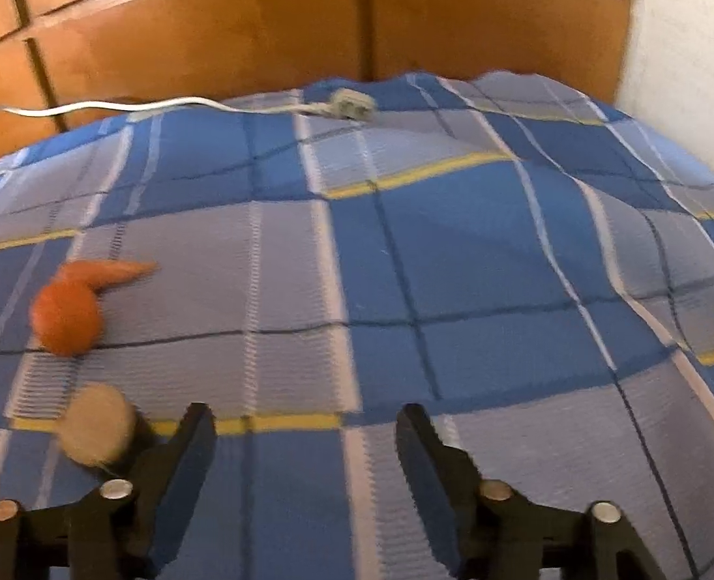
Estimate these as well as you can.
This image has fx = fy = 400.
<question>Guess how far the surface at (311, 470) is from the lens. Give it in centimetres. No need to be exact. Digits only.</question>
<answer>14</answer>
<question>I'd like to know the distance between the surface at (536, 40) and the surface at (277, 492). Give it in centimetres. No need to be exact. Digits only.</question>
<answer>55</answer>
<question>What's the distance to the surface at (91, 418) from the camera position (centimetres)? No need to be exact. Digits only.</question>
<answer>12</answer>
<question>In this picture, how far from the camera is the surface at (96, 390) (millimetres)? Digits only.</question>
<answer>127</answer>
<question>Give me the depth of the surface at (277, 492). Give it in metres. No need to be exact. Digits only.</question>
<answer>0.13</answer>
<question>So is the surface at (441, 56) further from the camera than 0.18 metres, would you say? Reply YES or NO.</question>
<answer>YES.</answer>
